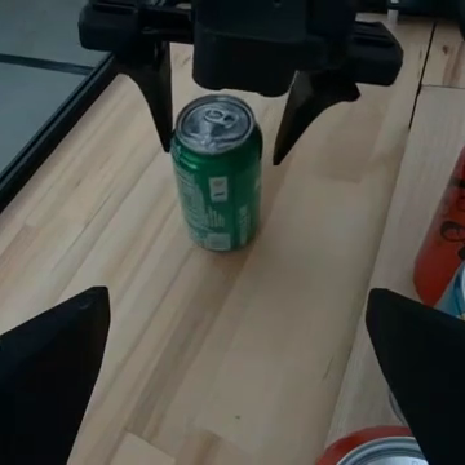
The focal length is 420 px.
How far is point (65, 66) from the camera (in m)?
2.16
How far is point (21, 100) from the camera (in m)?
2.08
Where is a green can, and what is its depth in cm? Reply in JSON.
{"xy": [217, 140], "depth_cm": 27.2}
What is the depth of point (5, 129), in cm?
196.5
